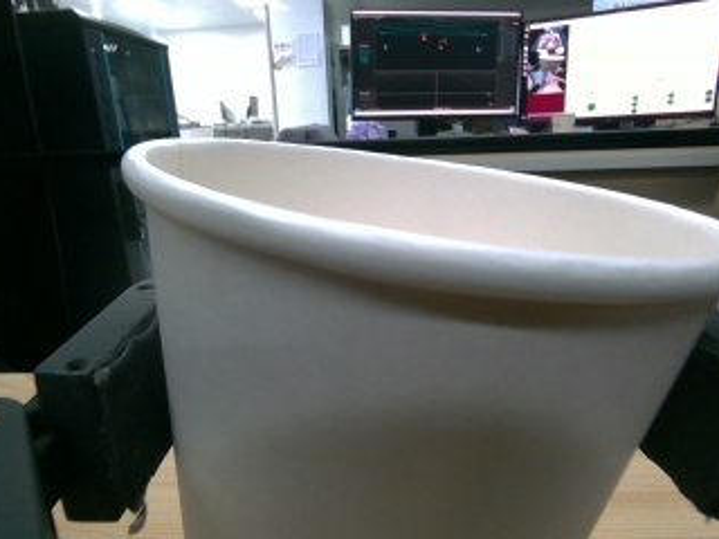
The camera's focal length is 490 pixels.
Judging by eye, the surface at 585,225 is 0.11 metres from the camera.
distance from the surface at 580,129 to the surface at 585,225 is roughly 1.88 metres
Ranking the surface at 288,64 and the surface at 7,201 by depth, the farther comes out as the surface at 288,64.
